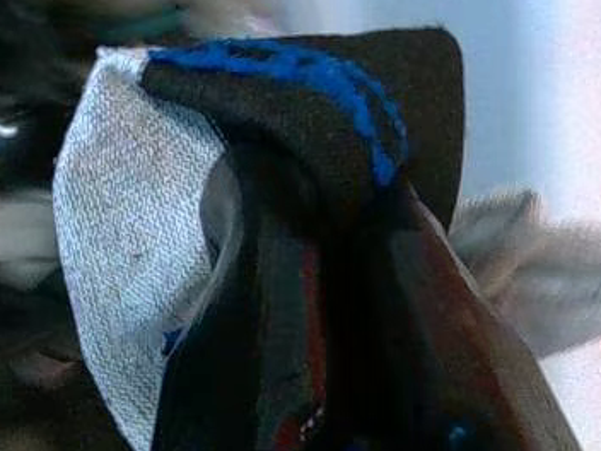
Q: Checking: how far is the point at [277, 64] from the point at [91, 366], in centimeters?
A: 5.5 centimeters
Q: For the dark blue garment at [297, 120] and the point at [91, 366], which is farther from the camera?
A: The point at [91, 366]
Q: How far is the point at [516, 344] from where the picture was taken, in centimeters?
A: 6.6 centimeters
